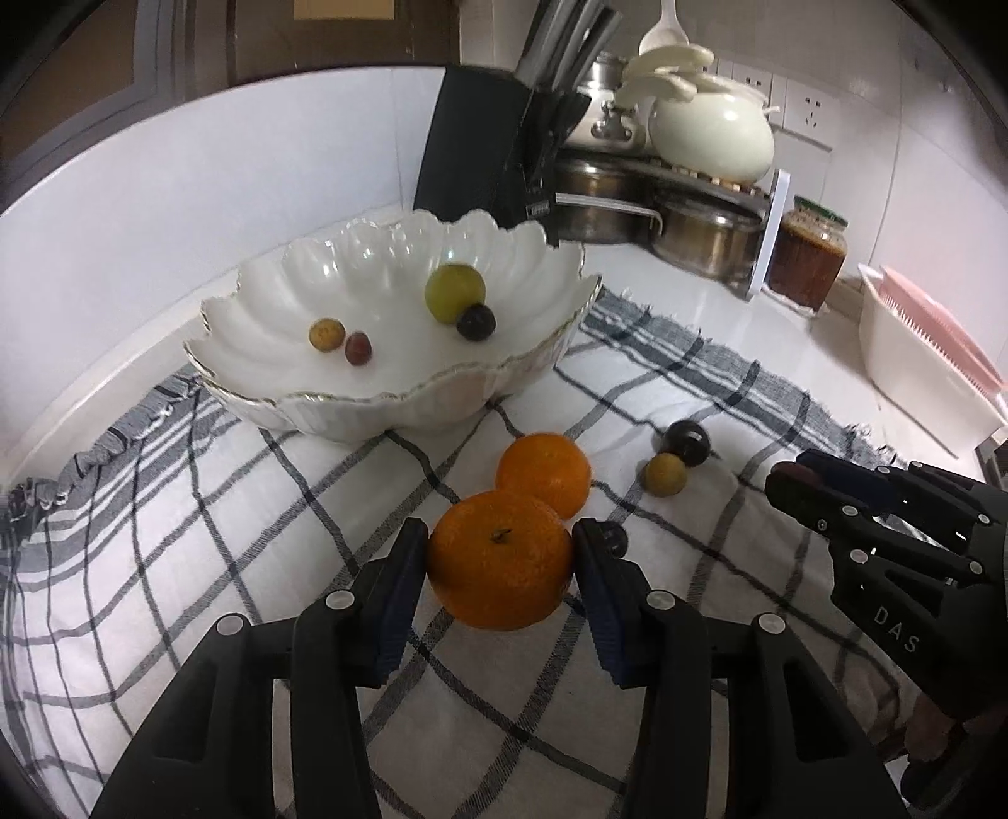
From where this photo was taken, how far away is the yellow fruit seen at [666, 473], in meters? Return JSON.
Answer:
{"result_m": 0.187}
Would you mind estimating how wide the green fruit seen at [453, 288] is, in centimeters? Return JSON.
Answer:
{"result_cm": 4.8}
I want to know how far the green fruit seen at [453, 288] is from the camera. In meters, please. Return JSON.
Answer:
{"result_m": 0.276}
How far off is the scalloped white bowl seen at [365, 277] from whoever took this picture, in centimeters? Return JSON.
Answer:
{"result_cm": 33.4}
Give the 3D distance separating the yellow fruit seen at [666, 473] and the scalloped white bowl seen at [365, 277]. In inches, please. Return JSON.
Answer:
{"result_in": 12.2}
